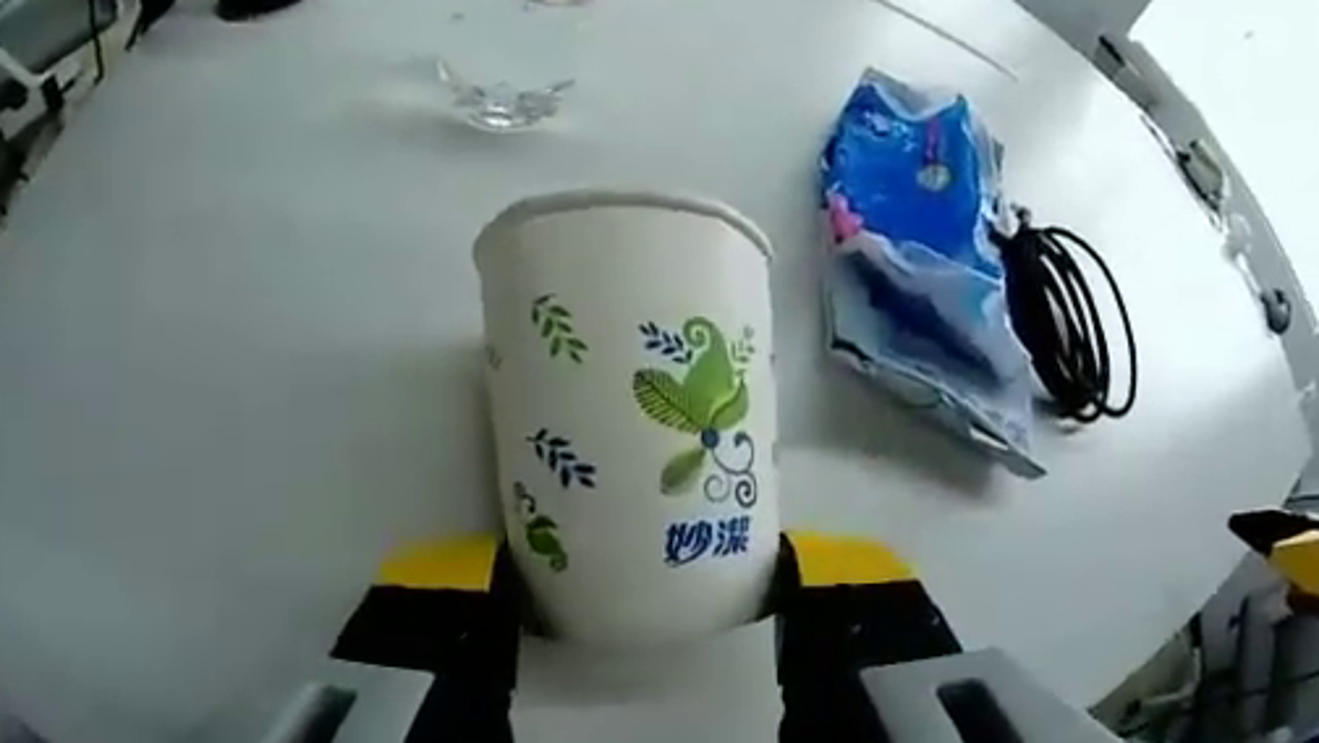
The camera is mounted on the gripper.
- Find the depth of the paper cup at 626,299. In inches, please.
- The camera is 3.7in from the paper cup at 626,299.
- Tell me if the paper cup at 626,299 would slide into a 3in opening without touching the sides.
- Yes
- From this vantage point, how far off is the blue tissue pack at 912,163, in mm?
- Around 230mm.
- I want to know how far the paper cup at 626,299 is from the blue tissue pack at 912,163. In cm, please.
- Just about 19.5cm.
